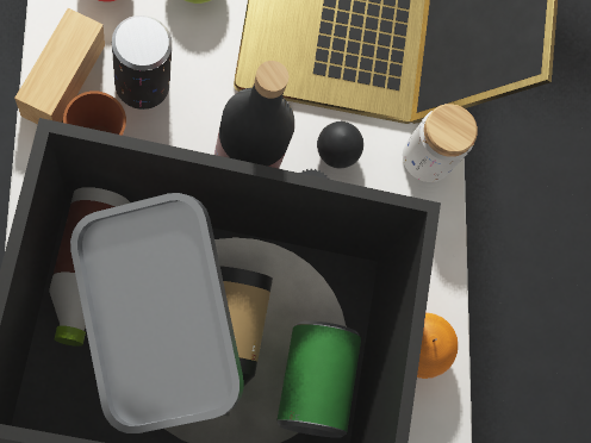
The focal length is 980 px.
**Question:** Which is at a greater distance from the camera, the ball @ (x=340, y=144) or the bottle @ (x=257, y=119)?
**Answer:** ball

**Question:** i need the depth for the jar @ (x=440, y=143)
Use mm.
**Answer:** 1122

**Question:** Give the depth of the tray @ (x=156, y=313) relative to the camera. Use mm.
**Answer:** 938

**Question:** I want to know how far point (x=145, y=419) is from the camera. Use mm.
**Answer:** 934

